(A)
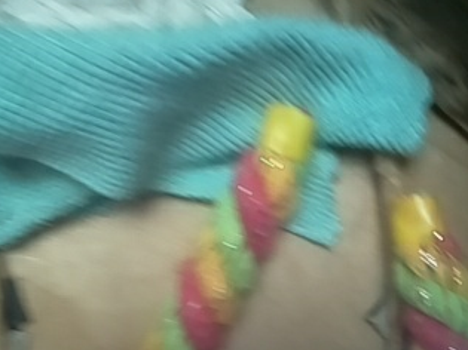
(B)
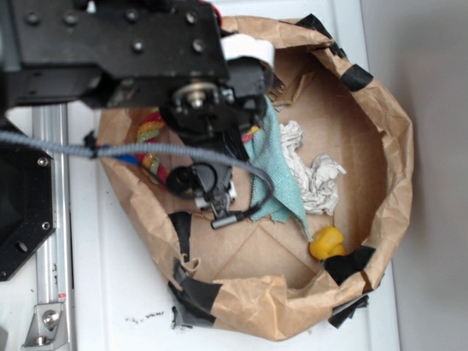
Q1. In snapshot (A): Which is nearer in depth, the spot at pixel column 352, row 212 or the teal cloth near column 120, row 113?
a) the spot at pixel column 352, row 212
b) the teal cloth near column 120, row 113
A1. b) the teal cloth near column 120, row 113

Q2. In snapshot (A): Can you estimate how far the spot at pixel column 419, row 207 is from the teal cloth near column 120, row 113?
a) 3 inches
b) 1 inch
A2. a) 3 inches

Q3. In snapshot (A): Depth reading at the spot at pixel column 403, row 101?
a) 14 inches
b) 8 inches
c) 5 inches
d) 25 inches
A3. c) 5 inches

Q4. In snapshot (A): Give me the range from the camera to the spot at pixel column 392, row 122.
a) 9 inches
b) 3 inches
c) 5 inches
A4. c) 5 inches

